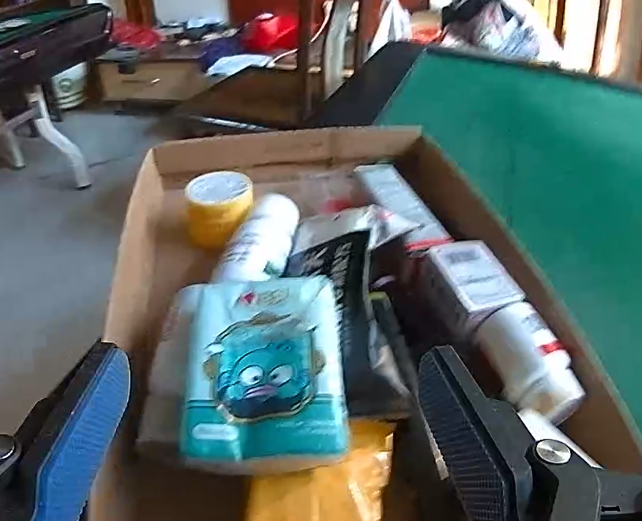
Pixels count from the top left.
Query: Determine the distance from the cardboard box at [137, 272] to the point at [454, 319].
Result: 6.3 inches
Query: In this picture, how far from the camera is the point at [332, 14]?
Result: 41.3 inches
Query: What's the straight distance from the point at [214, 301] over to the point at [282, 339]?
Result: 1.4 inches
